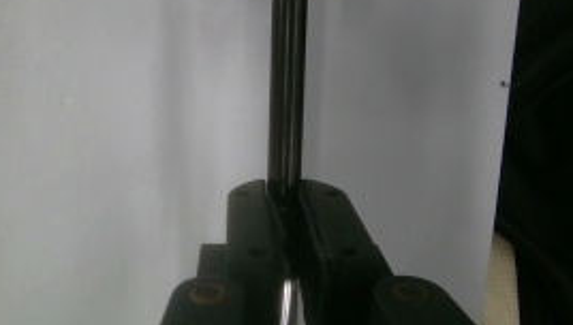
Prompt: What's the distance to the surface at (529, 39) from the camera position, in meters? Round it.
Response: 0.22m

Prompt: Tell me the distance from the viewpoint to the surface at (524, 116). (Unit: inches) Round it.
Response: 9in

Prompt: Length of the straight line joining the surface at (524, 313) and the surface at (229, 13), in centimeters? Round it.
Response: 19cm

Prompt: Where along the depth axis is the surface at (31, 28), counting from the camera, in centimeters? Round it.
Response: 14cm

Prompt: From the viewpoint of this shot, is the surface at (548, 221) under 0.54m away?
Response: Yes

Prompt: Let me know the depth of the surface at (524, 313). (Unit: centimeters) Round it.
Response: 22cm

